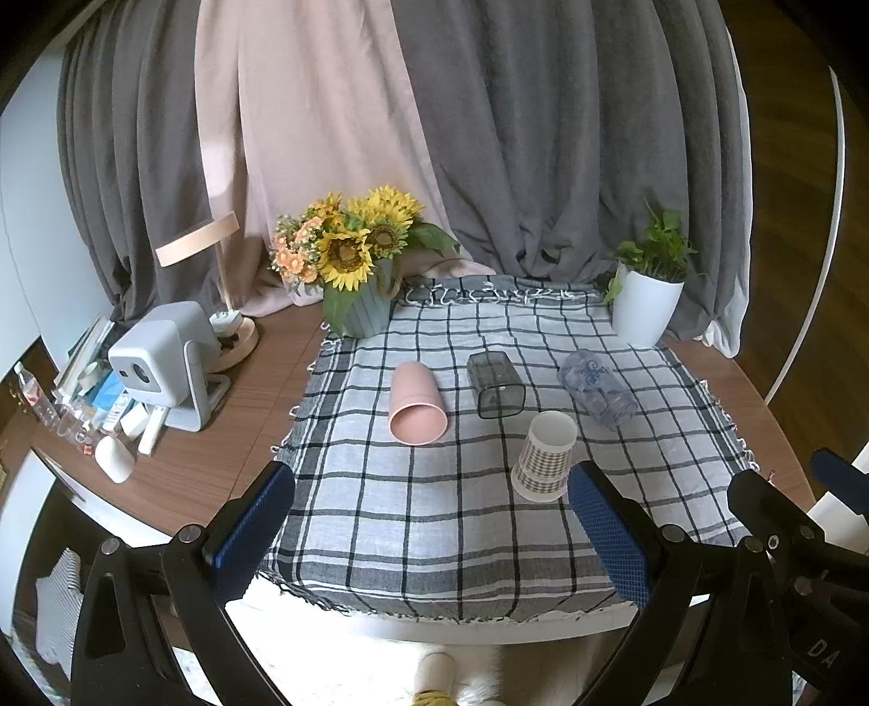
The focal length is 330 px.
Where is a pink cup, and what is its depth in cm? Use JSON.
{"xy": [417, 417], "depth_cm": 44.2}
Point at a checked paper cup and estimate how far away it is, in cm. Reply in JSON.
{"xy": [538, 476], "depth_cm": 33.3}
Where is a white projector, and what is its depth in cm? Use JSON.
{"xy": [161, 359], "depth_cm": 36.5}
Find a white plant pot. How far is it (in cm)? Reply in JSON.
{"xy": [644, 304], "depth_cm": 50.6}
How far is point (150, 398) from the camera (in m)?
0.397
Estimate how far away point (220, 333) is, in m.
0.605
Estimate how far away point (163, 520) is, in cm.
32.9
